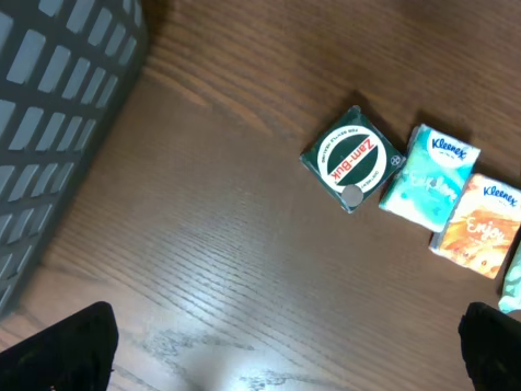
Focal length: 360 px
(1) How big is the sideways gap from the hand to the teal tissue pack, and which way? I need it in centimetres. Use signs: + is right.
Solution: 11.1
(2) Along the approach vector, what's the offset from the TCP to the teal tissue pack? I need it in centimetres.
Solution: 18.3
